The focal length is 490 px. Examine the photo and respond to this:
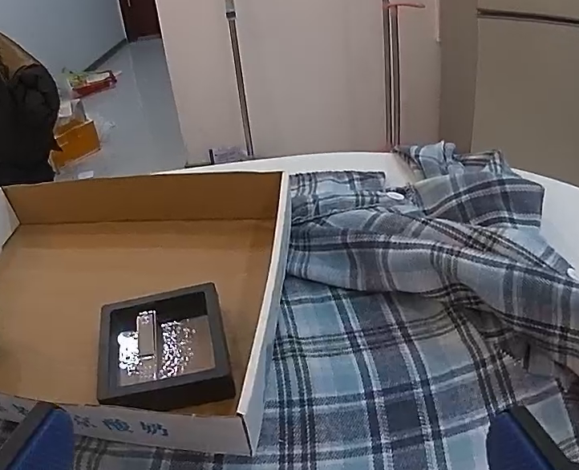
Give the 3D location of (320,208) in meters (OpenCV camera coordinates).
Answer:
(0.021, -0.018, 0.342)

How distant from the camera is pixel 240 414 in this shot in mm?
187

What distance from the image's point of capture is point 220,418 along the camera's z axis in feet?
0.620

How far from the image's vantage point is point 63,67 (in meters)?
3.069

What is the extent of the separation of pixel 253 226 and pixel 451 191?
0.140 m

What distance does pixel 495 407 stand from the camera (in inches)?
8.56

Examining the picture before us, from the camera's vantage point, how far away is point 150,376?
234 millimetres

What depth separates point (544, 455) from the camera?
0.255ft

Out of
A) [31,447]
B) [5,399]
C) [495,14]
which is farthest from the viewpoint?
[495,14]

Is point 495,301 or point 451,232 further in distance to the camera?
point 451,232

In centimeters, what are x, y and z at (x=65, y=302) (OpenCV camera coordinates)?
(-14.8, 4.3, 29.9)

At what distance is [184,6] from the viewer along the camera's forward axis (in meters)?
1.507

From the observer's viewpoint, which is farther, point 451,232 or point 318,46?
point 318,46

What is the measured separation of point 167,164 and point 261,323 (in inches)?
75.12

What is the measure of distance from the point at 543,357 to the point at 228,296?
0.608 feet

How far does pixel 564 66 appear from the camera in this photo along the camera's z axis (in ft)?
3.496

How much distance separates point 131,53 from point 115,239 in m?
3.926

